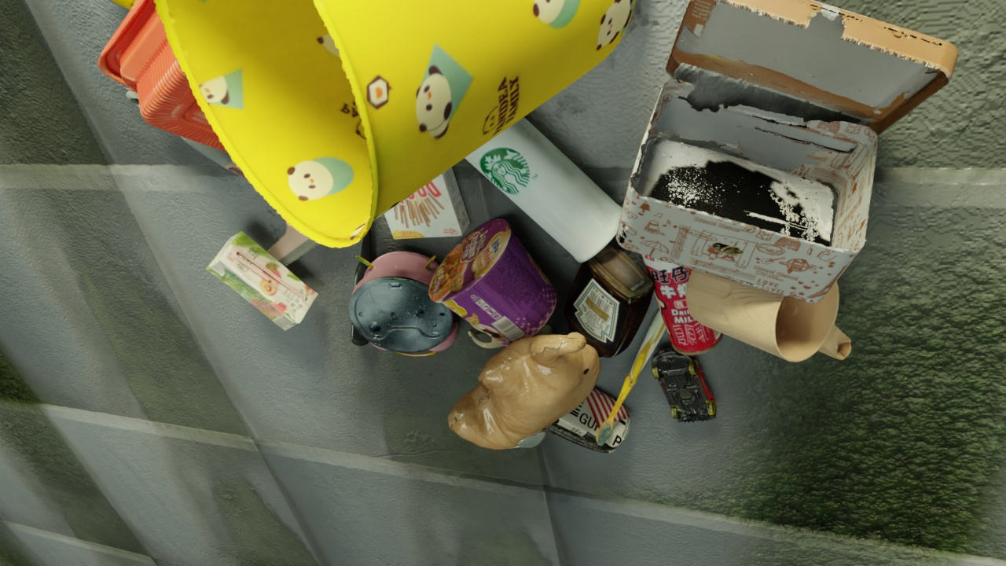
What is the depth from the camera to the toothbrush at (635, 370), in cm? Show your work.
Edge pixels: (662, 317), (599, 445)
Physical span across the view ≈ 15.6 cm
Apparent span = √((662 - 599)² + (445 - 317)²) = 143 px
Focal length ≈ 720 px
Distance from the camera = focal length × physical span / apparent span = 720 × 15.6 / 143 = 78.5 cm
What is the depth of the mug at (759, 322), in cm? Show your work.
Edge pixels: (691, 314), (839, 328)
Physical span across the view ≈ 13.5 cm
Apparent span = √((839 - 691)² + (328 - 314)²) = 149 px
Distance from the camera = focal length × physical span / apparent span = 720 × 13.5 / 149 = 65.2 cm
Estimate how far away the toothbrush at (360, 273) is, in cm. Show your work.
Edge pixels: (368, 232), (358, 346)
Physical span across the view ≈ 13.6 cm
Apparent span = √((368 - 358)² + (346 - 232)²) = 114 px
Distance from the camera = focal length × physical span / apparent span = 720 × 13.6 / 114 = 85.9 cm
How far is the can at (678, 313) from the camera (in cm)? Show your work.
Edge pixels: (648, 256), (696, 355)
Physical span across the view ≈ 10.7 cm
Apparent span = √((696 - 648)² + (355 - 256)²) = 110 px
Distance from the camera = focal length × physical span / apparent span = 720 × 10.7 / 110 = 70.0 cm
